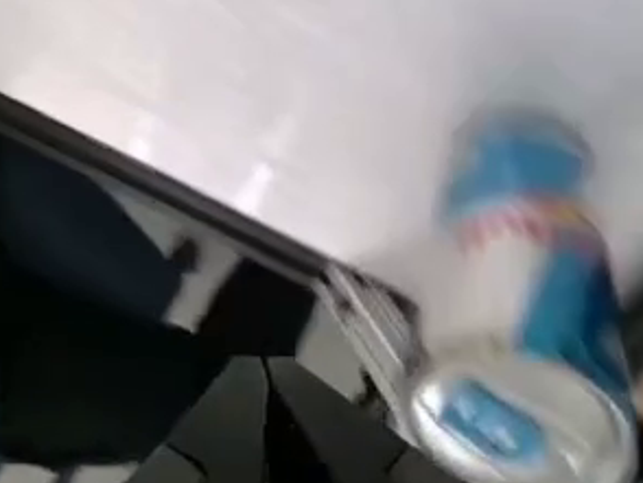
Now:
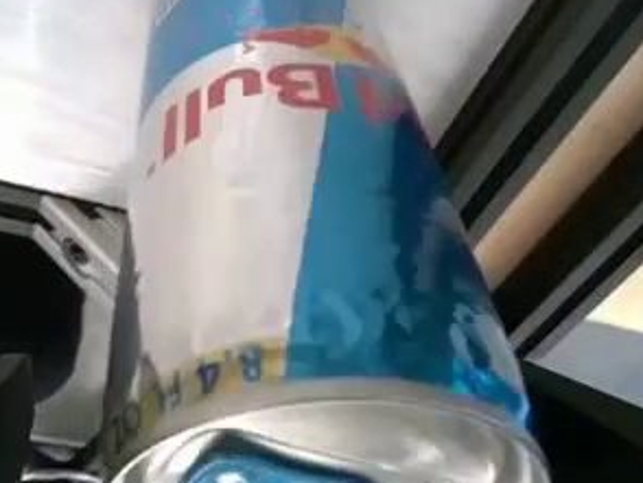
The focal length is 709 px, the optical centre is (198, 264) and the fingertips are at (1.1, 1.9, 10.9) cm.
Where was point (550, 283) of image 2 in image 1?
out of view
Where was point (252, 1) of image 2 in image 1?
[515, 176]
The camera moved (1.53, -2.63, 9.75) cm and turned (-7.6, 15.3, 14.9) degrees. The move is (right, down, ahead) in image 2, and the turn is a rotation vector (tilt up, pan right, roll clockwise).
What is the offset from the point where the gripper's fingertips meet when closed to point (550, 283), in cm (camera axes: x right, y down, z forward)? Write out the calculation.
Same point in image 1: out of view, so can't triangulate
Estimated depth: about 23.0 cm
Right of the camera = (x - centre x) * depth / focal length = (550 - 198) * 23.0 / 709 = 11.4 cm
Down from the camera = (y - centre y) * depth / focal length = (283 - 264) * 23.0 / 709 = 0.6 cm
From the fingertips = (right, down, depth) - fingertips = (11.4, 0.6, 23.0) - (1.1, 1.9, 10.9) = (10.3, -1.3, 12.1) cm
Between the fingers? no
